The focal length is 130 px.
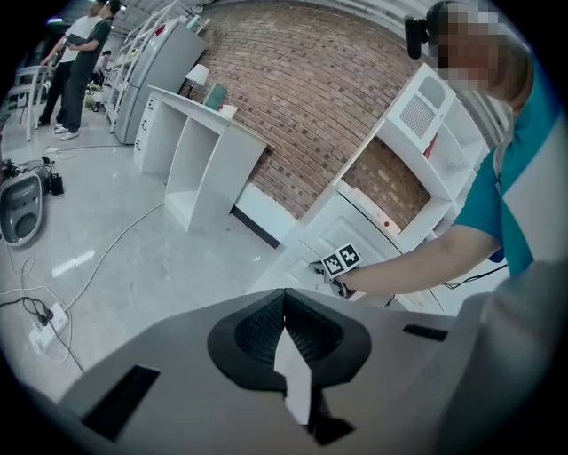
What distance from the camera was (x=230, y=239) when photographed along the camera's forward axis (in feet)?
3.301

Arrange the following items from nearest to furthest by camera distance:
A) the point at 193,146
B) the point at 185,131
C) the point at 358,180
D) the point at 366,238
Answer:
the point at 366,238, the point at 185,131, the point at 193,146, the point at 358,180

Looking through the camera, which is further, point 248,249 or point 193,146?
point 248,249

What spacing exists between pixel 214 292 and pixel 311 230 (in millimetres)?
606

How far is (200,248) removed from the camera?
0.778 m

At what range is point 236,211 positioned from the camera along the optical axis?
4.085 feet

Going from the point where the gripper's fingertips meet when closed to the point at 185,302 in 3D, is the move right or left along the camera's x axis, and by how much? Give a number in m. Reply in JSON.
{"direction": "left", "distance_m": 0.471}

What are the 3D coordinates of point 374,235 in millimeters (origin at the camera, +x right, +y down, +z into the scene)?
(318, 36, 413)

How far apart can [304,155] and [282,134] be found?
257 millimetres

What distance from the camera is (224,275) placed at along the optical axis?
75.9cm

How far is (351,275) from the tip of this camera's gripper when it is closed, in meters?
0.291

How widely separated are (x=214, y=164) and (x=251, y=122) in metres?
0.691

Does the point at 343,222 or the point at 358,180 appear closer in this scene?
the point at 343,222

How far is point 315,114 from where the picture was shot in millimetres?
848

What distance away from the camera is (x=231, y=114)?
861 mm

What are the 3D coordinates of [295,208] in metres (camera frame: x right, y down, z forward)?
(0.101, -0.149, 1.141)

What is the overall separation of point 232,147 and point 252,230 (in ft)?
2.544

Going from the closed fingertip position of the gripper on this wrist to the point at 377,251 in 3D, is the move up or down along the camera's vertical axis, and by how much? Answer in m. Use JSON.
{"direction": "down", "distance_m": 0.039}

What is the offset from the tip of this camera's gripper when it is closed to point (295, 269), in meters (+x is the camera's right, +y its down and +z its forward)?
(0.042, 0.132, 0.437)

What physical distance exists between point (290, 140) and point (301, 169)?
24.8 cm

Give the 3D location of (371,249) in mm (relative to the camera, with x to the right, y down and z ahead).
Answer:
(318, 85, 431)

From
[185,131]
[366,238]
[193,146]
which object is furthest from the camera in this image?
[193,146]

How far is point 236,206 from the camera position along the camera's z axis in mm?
1237

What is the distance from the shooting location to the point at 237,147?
0.674 metres

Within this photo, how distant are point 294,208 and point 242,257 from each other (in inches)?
22.82

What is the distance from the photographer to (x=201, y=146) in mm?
770

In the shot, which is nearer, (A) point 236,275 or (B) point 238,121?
(A) point 236,275
